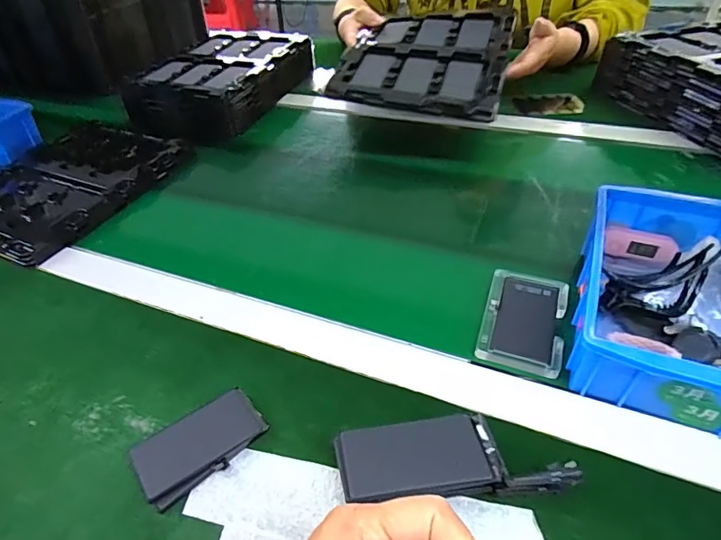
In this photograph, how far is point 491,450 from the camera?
0.969 feet

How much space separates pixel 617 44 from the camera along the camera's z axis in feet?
2.303

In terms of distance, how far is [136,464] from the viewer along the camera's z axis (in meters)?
0.300

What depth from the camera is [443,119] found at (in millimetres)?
610

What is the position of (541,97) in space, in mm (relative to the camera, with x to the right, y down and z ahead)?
(268, -260, 745)

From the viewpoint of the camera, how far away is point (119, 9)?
2.668 ft

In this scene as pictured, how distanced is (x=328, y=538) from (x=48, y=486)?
0.228 metres

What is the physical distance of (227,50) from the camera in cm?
79.8

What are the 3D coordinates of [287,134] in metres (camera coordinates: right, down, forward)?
(-0.128, -0.234, 0.797)

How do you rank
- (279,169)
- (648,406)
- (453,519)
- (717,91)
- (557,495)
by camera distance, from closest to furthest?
(453,519) < (557,495) < (648,406) < (717,91) < (279,169)

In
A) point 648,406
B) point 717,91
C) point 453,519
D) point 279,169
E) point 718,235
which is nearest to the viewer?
point 453,519

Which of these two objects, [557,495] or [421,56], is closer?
[557,495]

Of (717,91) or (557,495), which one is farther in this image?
(717,91)

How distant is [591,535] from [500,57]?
576 mm

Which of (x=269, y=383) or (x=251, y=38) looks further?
(x=251, y=38)

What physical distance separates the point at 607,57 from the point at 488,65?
20.0 cm

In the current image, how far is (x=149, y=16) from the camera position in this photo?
2.932 ft

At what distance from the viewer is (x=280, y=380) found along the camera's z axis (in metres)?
0.361

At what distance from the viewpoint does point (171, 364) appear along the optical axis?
1.214 feet

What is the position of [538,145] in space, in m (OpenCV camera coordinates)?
(0.294, -0.210, 0.829)

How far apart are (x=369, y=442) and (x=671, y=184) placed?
617mm

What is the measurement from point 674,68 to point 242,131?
57.7 centimetres

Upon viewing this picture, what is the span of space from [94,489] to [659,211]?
1.645 ft
